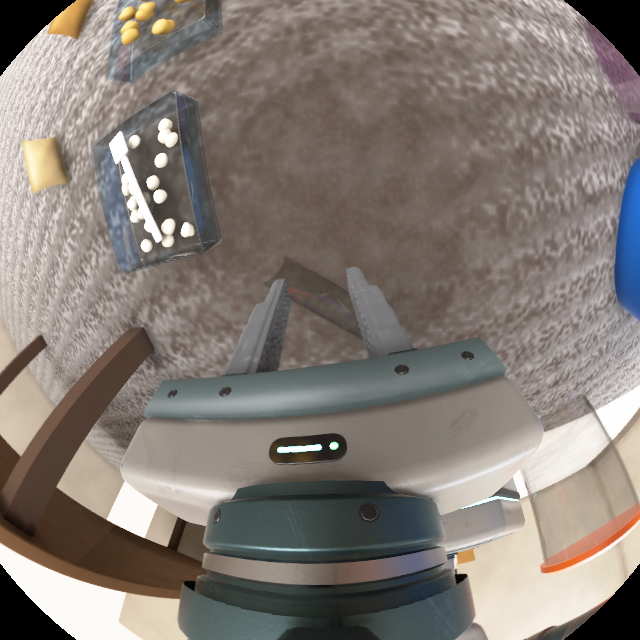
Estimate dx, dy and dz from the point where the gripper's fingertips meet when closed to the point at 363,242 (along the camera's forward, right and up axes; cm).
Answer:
(5.9, 5.2, 6.0)

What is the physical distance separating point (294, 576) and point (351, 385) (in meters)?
0.054

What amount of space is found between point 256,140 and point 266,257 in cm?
14.4

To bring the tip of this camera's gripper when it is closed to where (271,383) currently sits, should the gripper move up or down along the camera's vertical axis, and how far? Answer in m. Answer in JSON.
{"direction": "down", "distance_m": 0.050}

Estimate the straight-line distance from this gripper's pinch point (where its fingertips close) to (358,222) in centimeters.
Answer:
10.3

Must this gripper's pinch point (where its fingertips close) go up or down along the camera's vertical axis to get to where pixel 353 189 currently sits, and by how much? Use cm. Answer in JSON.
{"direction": "up", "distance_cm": 11.2}

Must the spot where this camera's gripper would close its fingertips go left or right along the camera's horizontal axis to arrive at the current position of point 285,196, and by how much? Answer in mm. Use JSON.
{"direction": "left", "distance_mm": 37}

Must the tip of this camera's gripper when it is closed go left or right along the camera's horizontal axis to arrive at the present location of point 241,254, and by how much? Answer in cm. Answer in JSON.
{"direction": "left", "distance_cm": 9.7}

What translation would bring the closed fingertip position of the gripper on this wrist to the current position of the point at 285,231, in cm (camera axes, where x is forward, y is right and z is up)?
(6.1, -3.8, 7.4)

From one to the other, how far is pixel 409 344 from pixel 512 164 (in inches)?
11.50

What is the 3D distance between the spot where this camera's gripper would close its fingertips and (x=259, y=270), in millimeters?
121

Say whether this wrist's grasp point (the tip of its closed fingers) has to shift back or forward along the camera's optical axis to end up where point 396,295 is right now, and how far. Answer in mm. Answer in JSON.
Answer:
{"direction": "forward", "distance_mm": 89}

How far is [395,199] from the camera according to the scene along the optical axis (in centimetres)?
23.5

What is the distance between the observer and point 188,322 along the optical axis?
1.152 ft

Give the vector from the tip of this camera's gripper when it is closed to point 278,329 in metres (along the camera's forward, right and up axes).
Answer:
(-0.057, -0.024, -0.035)

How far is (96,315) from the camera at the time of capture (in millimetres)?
374

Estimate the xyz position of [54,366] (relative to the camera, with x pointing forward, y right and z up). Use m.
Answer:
(0.575, -1.145, -0.201)

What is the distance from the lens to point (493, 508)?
0.924ft

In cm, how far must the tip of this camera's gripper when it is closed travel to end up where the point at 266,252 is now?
11.2

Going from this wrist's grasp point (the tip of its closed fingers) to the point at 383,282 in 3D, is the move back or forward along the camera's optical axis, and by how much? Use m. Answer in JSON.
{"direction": "forward", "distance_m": 0.082}
